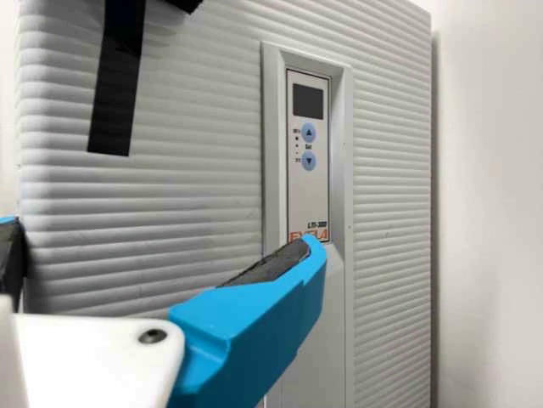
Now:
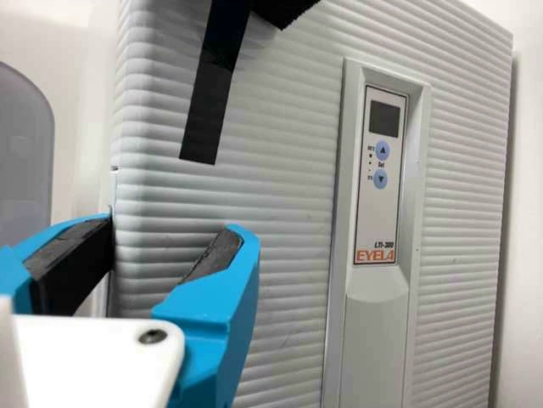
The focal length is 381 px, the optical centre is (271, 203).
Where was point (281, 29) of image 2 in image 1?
[189, 13]
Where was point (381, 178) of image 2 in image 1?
[309, 159]
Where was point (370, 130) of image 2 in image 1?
[294, 113]
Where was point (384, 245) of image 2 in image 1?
[317, 225]
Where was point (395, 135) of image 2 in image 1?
[320, 117]
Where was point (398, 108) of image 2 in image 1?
[321, 90]
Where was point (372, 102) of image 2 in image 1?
[294, 85]
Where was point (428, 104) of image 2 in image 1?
[351, 85]
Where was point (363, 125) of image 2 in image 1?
[287, 109]
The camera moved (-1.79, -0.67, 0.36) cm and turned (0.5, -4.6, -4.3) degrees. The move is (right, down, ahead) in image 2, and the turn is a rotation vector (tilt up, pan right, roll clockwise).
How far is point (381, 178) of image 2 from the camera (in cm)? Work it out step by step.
In image 1: (309, 159)
Lens distortion: small
Without the rotation = (309, 159) rotated by (-0.5, 4.6, 4.3) degrees = (343, 166)
Parallax in x = 343 - 381 = -38 px
Pixels from centre = 343 - 271 = 72 px
Depth = (focal length · move right - pixels from centre · move ahead) / parallax = (381 · (-1.79) - 72 · 0.36) / (-38) = (-681.99 - 25.92) / (-38) = -707.91 / (-38) = 18.6 cm
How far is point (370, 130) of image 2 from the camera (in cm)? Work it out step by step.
In image 1: (294, 113)
Lens distortion: small
Without the rotation = (294, 113) rotated by (-0.5, 4.6, 4.3) degrees = (331, 119)
Parallax in x = 331 - 370 = -39 px
Pixels from centre = 331 - 271 = 60 px
Depth = (focal length · move right - pixels from centre · move ahead) / parallax = (381 · (-1.79) - 60 · 0.36) / (-39) = (-681.99 - 21.6) / (-39) = -703.59 / (-39) = 18.0 cm
